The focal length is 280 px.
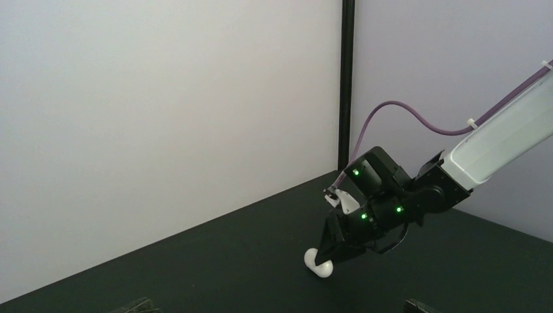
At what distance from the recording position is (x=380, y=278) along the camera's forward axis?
0.525 m

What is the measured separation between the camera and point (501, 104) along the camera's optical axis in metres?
0.331

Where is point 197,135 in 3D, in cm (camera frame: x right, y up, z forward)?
(-19.5, 5.5, 67.8)

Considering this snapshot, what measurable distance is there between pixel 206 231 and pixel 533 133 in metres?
0.633

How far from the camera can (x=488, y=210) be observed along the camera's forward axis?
0.715 meters

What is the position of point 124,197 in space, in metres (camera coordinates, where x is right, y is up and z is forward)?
(-0.334, -0.084, 0.609)

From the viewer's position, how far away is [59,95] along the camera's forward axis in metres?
0.496

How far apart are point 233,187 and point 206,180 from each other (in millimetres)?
86

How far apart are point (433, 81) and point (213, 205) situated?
2.200ft

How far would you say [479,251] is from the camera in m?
0.583

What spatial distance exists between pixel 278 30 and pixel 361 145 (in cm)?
47.5

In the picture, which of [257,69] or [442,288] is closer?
[442,288]

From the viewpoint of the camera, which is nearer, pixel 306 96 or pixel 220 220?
pixel 220 220

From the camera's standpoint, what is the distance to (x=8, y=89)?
454 millimetres

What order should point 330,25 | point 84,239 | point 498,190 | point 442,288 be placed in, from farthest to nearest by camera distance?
point 330,25, point 498,190, point 84,239, point 442,288

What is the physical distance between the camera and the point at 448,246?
23.79 inches

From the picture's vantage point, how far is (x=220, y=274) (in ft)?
1.820

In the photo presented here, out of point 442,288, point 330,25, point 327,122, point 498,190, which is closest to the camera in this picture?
point 442,288

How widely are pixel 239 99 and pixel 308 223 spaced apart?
360mm

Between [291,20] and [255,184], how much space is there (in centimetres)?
46.6

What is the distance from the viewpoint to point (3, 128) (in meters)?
0.465

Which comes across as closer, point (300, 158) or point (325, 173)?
point (300, 158)

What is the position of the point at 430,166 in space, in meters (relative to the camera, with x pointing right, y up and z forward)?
(0.206, -0.011, 0.384)
